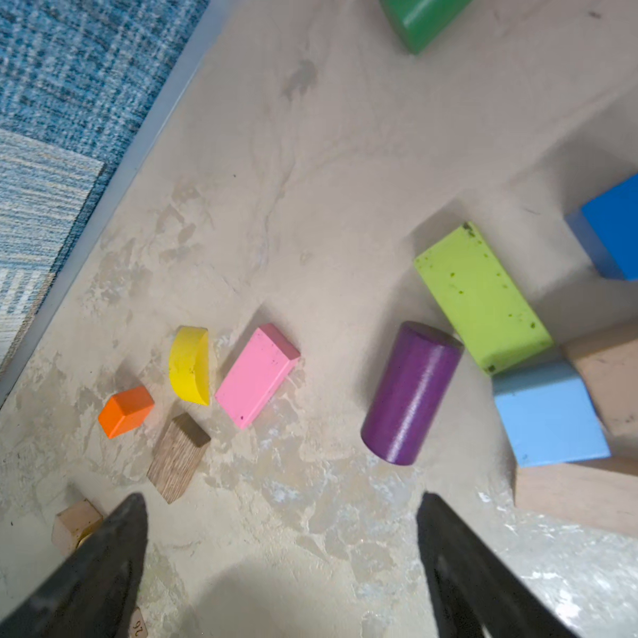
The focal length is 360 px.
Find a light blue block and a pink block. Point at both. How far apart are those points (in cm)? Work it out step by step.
Light blue block: pixel (542, 400), depth ≈ 13.8 cm
Pink block: pixel (269, 355), depth ≈ 21.6 cm
Difference in the image plane ≈ 10.8 cm
Depth difference = 21.6 - 13.8 = 7.8 cm
Straight-line distance = √(difference in the image plane² + depth difference²) = √(10.8² + 7.8²) = 13.3 cm
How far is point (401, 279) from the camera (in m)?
0.190
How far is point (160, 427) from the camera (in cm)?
29.3
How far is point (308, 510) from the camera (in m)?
0.232
